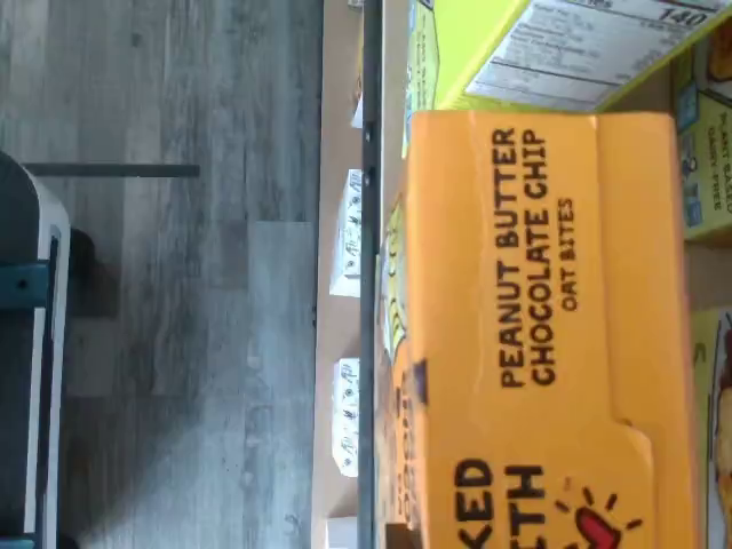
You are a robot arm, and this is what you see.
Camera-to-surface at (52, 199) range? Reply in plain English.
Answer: It's roughly 69.1 centimetres from the lens.
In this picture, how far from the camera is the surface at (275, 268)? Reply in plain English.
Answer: I'd estimate 100.1 centimetres.
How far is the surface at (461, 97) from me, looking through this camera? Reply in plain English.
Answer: 21.8 centimetres from the camera.
